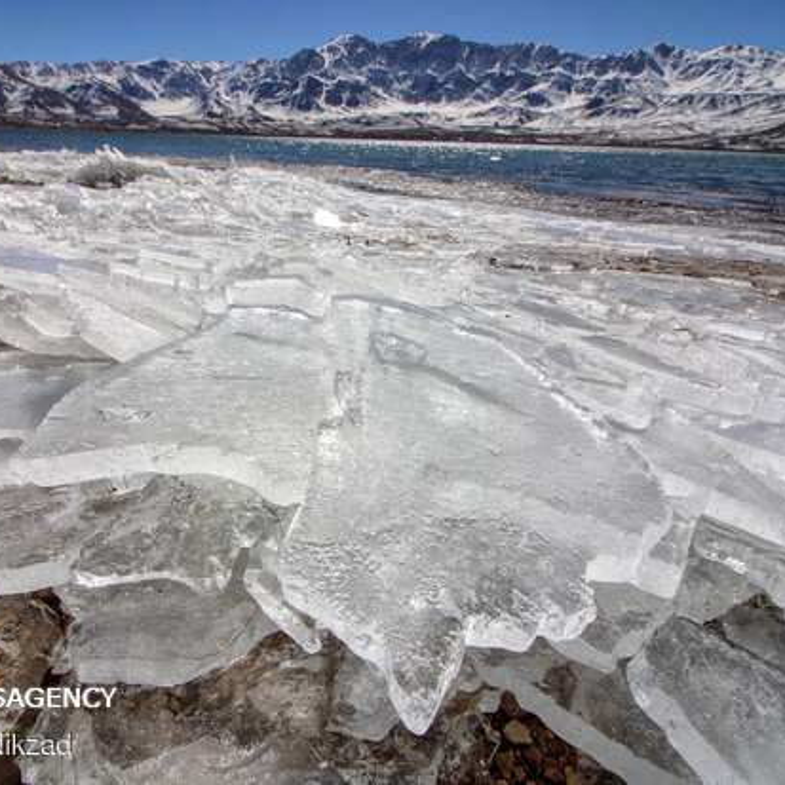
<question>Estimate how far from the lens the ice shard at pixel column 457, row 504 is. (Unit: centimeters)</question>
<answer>Approximately 83 centimeters</answer>
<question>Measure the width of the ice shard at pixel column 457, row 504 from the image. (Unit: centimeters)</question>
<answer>Approximately 47 centimeters</answer>
